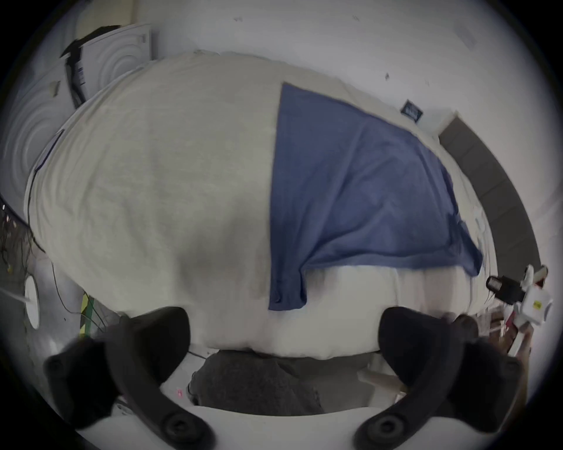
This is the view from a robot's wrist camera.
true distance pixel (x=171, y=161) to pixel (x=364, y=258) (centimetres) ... 24.3
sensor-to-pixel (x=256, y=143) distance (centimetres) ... 18.9
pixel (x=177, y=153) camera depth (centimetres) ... 16.1
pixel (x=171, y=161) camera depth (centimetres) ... 15.6
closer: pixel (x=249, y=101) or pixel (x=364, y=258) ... pixel (x=364, y=258)
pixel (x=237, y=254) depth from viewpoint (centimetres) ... 15.1
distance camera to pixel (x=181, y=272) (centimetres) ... 13.3
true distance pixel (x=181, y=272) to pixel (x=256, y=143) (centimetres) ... 16.8
